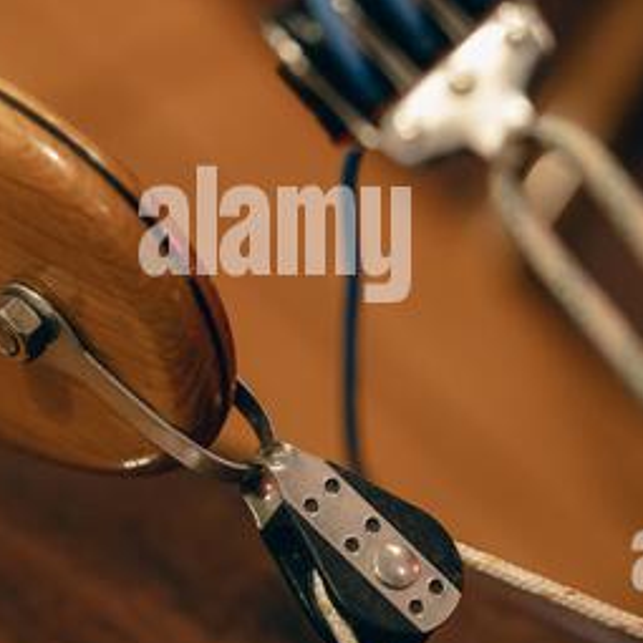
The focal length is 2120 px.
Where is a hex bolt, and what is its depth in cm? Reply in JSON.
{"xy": [16, 329], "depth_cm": 39.1}
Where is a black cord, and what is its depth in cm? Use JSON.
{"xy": [351, 316], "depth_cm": 51.9}
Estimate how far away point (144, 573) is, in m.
0.572
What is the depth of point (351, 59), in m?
0.471
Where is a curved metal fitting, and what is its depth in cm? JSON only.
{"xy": [74, 359], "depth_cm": 39.5}
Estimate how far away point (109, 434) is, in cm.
40.8
